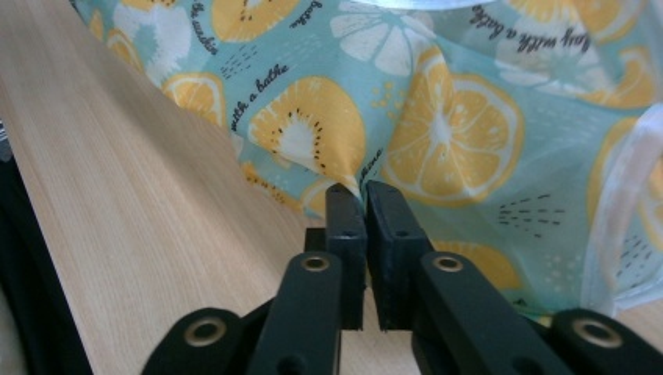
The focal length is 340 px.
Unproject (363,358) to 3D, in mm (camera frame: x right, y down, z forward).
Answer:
(15, 77, 152)

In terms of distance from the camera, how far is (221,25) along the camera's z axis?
14.5 centimetres

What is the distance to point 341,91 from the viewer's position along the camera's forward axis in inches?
4.47

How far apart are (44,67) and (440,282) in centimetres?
33.3

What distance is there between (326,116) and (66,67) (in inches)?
10.27

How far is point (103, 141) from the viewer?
221mm

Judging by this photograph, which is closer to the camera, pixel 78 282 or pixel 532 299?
pixel 532 299

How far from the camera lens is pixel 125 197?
0.20 metres

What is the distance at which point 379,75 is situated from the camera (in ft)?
0.39

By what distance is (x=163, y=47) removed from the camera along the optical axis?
0.16m

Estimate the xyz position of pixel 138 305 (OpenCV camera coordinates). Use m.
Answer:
(-0.094, 0.058, 0.165)

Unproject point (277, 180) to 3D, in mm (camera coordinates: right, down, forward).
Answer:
(-23, -3, 150)

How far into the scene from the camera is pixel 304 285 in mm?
63

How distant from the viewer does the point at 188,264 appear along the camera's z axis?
175 mm

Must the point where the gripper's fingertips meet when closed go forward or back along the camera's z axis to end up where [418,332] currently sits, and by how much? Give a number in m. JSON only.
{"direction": "back", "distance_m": 0.039}

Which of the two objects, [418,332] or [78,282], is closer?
[418,332]

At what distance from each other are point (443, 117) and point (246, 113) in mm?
80

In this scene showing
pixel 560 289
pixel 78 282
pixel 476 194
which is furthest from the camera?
pixel 78 282

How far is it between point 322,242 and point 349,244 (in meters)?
0.01

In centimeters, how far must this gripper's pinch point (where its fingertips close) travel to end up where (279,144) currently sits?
3.7

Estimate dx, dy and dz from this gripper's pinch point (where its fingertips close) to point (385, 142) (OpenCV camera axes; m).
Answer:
(0.012, -0.023, 0.015)

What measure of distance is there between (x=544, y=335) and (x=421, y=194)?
0.09 meters

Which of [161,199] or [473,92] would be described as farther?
[161,199]

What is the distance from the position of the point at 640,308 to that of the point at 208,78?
218mm

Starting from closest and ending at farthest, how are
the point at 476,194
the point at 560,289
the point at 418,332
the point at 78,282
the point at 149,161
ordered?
1. the point at 418,332
2. the point at 560,289
3. the point at 476,194
4. the point at 78,282
5. the point at 149,161

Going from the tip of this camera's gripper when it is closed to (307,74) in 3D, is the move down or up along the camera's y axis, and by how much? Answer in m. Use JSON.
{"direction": "up", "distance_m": 0.047}

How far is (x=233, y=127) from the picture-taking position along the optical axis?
0.434 feet
